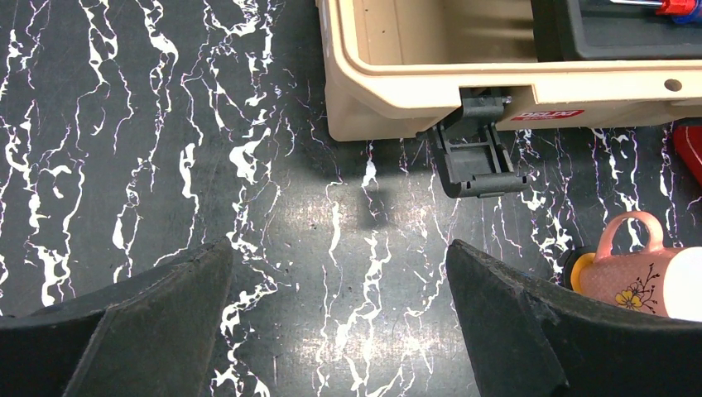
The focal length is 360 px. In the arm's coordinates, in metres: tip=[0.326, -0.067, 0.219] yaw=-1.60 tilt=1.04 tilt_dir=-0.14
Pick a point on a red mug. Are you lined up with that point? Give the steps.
Red mug: pixel (644, 281)
Spot straight below the gripper: (302, 251)
Offset right in the image ≈ 0.288 m
Offset up in the image ≈ -0.027 m
Image right, in the arm's axes = (cos(yaw), sin(yaw)) = (cos(-1.60), sin(-1.60)) = (-0.029, -1.000)
Image up, in the arm's axes = (-sin(yaw), cos(yaw)) = (1.000, -0.029)
Move = offset right * image right + offset up * image up = 0.288 * (-0.029, -1.000) + (-0.027) * (1.000, -0.029) = (-0.035, -0.287) m
Goal = tip + move = (0.326, -0.067) + (-0.035, -0.287) = (0.291, -0.354) m
Distance to move = sqrt((-0.035)^2 + (-0.287)^2) = 0.289 m
Lined up (within 0.02 m)? 0.289 >= 0.02, so no
